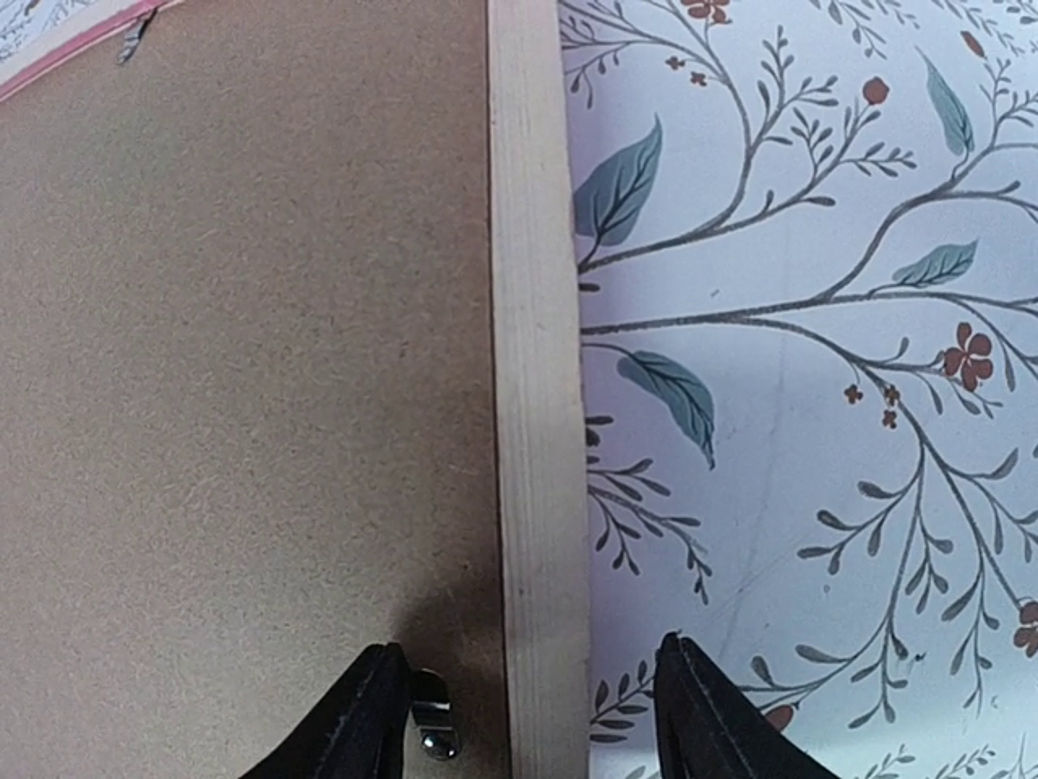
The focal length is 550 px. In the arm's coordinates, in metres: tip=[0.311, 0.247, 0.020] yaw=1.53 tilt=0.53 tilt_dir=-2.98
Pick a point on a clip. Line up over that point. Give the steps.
Clip: at (432, 714)
Going straight down, the gripper lands at: (531, 665)
Error right in the image ≈ -0.020 m
Error up in the image ≈ -0.014 m
Image right, in the arm's axes = (cos(yaw), sin(yaw)) = (cos(1.53), sin(1.53)) = (0.041, 0.999)
Image up, in the arm's axes = (-sin(yaw), cos(yaw)) = (-0.999, 0.041)
Move = error right × image right + error up × image up = -0.020 × (0.041, 0.999) + (-0.014) × (-0.999, 0.041) = (0.013, -0.021) m
Target = tip + move = (0.311, 0.247) + (0.013, -0.021) = (0.324, 0.226) m
Length of the move = √(0.013² + (-0.021)²) = 0.025 m
Lined up to begin with (within 0.02 m)? 0.025 ≥ 0.02, so no
